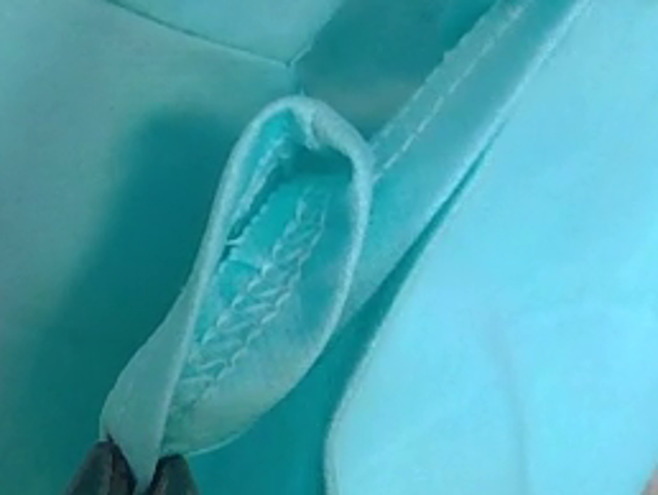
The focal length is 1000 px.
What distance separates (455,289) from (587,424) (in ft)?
0.189

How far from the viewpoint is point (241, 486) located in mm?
188

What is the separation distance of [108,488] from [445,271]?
0.360ft

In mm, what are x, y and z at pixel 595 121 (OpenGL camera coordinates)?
(59, 27, -238)

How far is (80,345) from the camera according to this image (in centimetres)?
19.2

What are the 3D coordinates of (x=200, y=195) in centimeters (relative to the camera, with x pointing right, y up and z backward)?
(-2.7, 1.0, -20.5)

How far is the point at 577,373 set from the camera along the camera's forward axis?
0.799ft

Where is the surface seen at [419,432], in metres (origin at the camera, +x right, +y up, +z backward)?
(0.018, -0.039, -0.209)

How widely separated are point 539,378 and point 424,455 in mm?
41

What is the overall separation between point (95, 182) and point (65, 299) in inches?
0.94

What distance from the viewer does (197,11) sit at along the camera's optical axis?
203 millimetres

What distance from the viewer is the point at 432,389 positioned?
211 mm

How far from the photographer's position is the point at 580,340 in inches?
9.58

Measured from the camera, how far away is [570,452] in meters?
0.244

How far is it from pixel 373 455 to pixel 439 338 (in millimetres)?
30

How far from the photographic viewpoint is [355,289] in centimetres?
14.4

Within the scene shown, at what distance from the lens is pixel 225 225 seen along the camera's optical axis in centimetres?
13.4
